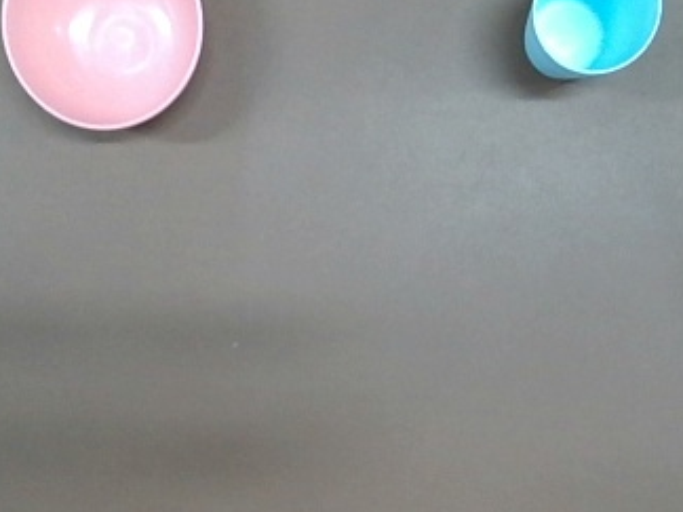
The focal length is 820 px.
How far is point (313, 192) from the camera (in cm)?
58.6
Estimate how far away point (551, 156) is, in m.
0.57
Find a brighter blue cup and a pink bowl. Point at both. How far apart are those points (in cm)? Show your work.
Brighter blue cup: pixel (593, 20), depth ≈ 55.6 cm
Pink bowl: pixel (100, 15), depth ≈ 56.4 cm
Gap in the image plane ≈ 34.0 cm
Depth gap = 56.4 - 55.6 = 0.8 cm
Total distance = √(gap in the image plane² + depth gap²) = √(34.0² + 0.8²) = 34.0 cm
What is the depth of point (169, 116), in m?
0.58
